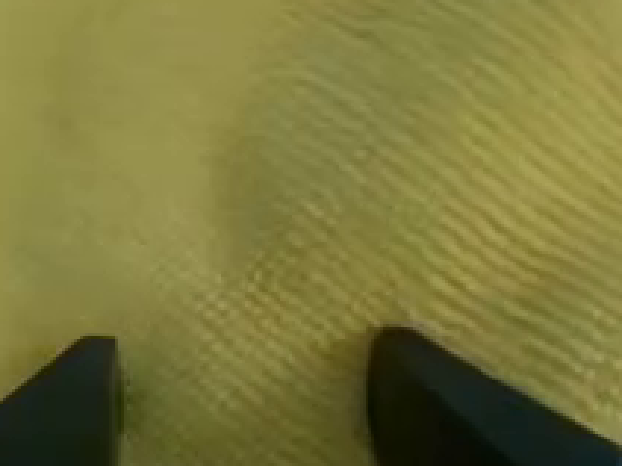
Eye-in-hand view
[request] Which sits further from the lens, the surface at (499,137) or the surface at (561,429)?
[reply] the surface at (499,137)
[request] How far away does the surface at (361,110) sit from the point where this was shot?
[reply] 10.9 cm
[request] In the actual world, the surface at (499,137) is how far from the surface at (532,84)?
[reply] 0.7 cm
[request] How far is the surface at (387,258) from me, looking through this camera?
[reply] 10.7 cm
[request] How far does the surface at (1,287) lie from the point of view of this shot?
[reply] 10.5 cm
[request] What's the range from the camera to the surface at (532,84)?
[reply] 11.1 cm
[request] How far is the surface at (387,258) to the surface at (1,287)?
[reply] 4.3 cm
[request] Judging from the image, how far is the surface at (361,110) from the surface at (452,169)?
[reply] 1.2 cm
